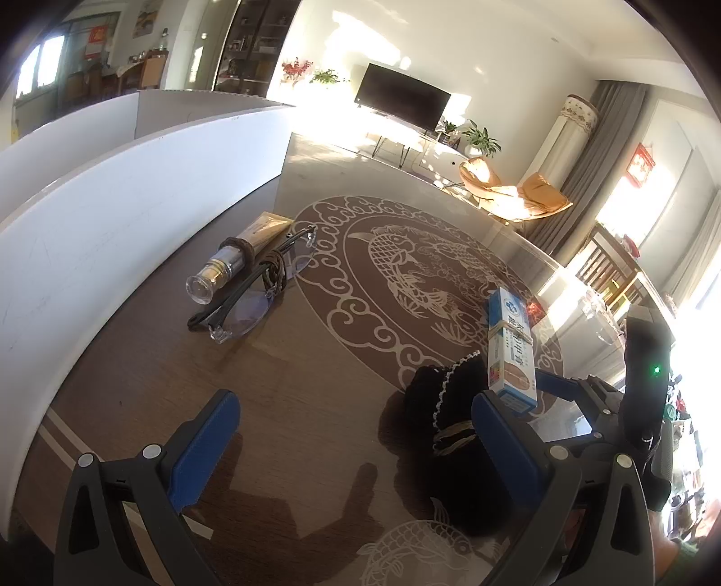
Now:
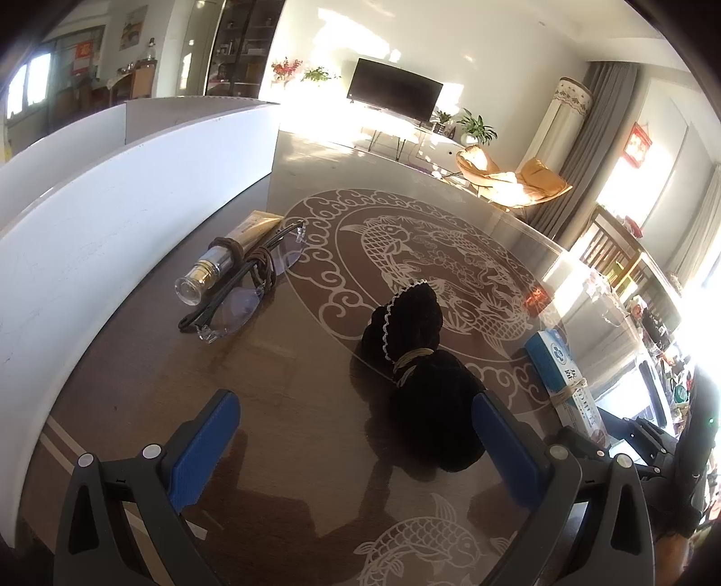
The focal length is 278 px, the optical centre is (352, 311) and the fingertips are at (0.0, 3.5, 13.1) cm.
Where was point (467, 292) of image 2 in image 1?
[468, 305]
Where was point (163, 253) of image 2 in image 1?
[172, 248]
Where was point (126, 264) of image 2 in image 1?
[137, 257]
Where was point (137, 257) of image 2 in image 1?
[147, 250]
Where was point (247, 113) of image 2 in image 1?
[263, 114]
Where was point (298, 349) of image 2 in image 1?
[307, 353]
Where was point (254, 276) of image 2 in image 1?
[265, 279]
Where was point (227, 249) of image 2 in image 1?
[239, 249]
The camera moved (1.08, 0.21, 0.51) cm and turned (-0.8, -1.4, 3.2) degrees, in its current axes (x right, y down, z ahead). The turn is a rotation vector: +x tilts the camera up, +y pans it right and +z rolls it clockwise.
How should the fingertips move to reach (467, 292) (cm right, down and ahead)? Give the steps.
In image 1: (468, 305)
Lens distortion: small
With the camera's turn undone = (468, 305) rotated by (0.8, 1.4, -3.2) degrees = (475, 294)
Shift in x = 475 - 467 = 8 px, too small to triangulate
Depth by eye ≈ 27.0 cm
Right of the camera ≈ 12.0 cm
Down from the camera ≈ -2.0 cm
From the fingertips = (right, down, depth) - fingertips = (12.0, -2.0, 27.0) - (0.0, 3.5, 13.1) = (12.0, -5.5, 13.9) cm
Between the fingers? no
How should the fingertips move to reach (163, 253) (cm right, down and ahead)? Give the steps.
In image 1: (172, 248)
Lens distortion: too large to triangulate
Depth by eye ≈ 18.4 cm
Right of the camera ≈ -15.4 cm
Down from the camera ≈ -4.8 cm
From the fingertips = (right, down, depth) - fingertips = (-15.4, -4.8, 18.4) - (0.0, 3.5, 13.1) = (-15.4, -8.3, 5.3) cm
Between the fingers? no
